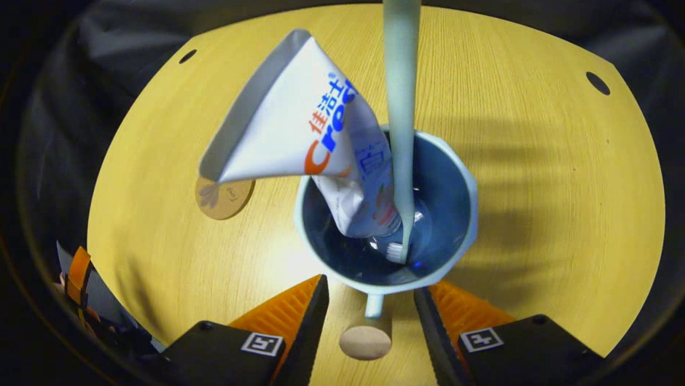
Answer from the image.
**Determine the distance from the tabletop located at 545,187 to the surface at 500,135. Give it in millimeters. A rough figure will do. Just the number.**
73

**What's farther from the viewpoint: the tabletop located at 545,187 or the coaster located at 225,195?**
coaster

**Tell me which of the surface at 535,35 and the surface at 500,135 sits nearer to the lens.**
surface at 500,135

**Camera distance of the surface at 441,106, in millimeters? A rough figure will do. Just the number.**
202

